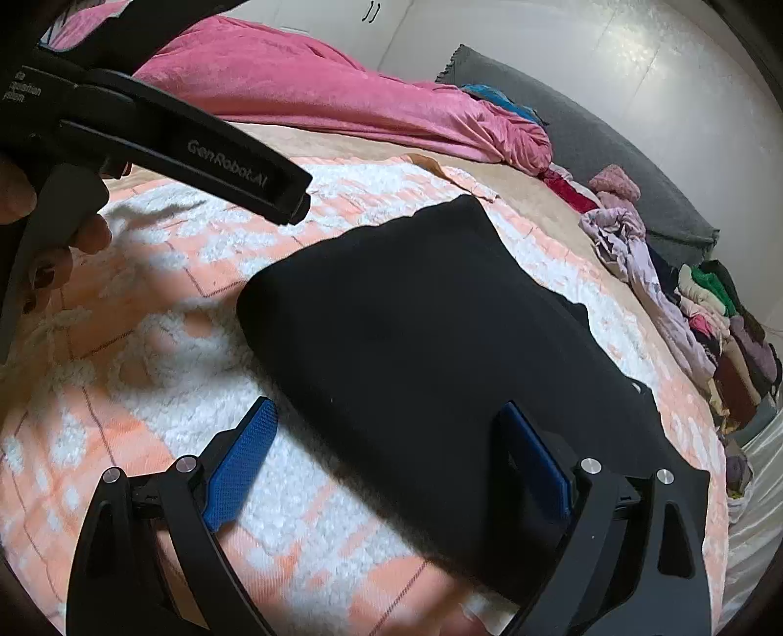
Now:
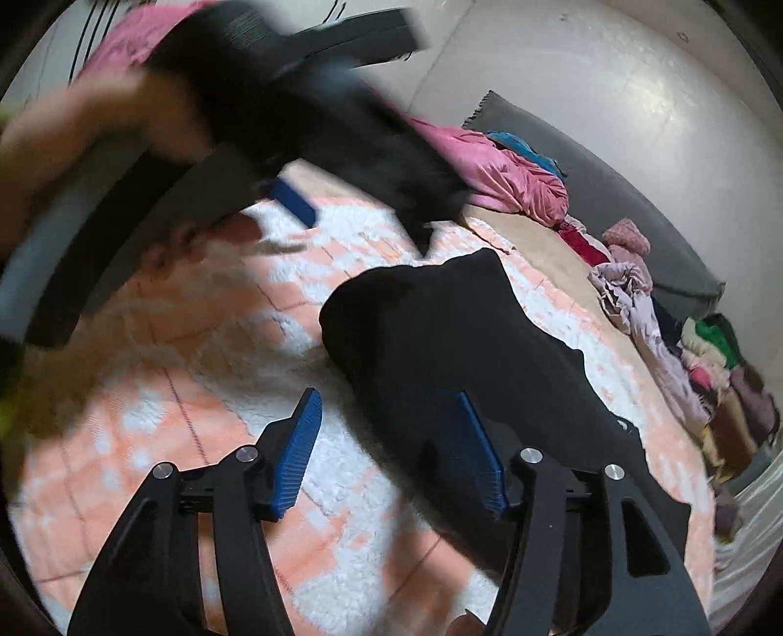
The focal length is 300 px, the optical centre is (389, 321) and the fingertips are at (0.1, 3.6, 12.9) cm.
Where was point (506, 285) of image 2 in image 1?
[494, 236]
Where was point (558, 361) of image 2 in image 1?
[562, 321]
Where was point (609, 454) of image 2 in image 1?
[628, 427]
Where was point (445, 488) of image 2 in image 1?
[427, 500]
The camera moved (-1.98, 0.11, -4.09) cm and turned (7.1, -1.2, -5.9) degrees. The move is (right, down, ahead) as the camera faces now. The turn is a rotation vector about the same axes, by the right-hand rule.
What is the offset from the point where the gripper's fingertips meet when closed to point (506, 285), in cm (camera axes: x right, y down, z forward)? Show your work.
Same point in image 1: (494, 236)
Lens distortion: small
With the camera's turn undone = (494, 236) rotated by (-7.1, 1.2, 5.9) degrees = (505, 286)
Shift in x = 505 - 506 = -1 px, too small to triangulate
Depth by eye ~ 27.5 cm
Right of the camera ~ 11.4 cm
Down from the camera ~ -3.5 cm
From the fingertips = (right, down, depth) - fingertips = (11.4, -3.5, 27.5) - (0.1, 3.6, 12.9) = (11.3, -7.1, 14.6) cm
Between the fingers? no
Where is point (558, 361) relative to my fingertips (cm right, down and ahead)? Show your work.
Same point in image 1: (562, 321)
Lens distortion: too large to triangulate
Depth by eye ~ 23.5 cm
Right of the camera ~ 15.0 cm
Down from the camera ~ 3.6 cm
From the fingertips = (right, down, depth) - fingertips = (15.0, 3.6, 23.5) - (0.1, 3.6, 12.9) = (14.9, 0.0, 10.6) cm
Between the fingers? no
